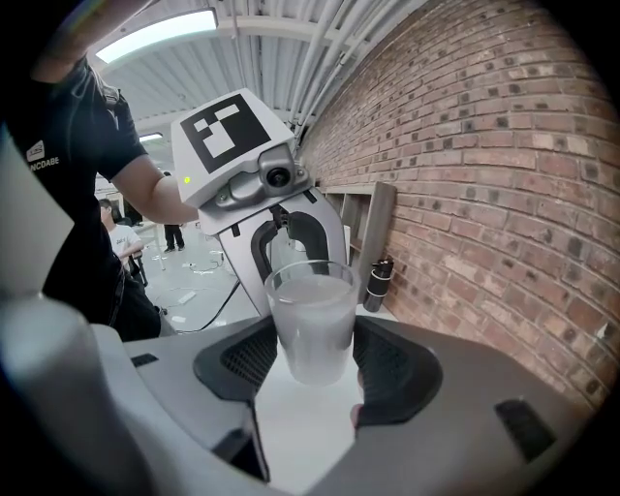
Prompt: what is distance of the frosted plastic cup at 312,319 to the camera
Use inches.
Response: ~2.6 in.

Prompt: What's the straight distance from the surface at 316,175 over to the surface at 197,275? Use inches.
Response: ~86.7 in.

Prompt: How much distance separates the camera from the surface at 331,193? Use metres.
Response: ~1.021 m.

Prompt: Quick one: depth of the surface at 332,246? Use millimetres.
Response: ~127 mm.

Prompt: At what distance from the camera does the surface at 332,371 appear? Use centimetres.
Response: ~8.1 cm.

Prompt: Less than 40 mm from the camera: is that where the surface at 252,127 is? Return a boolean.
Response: False

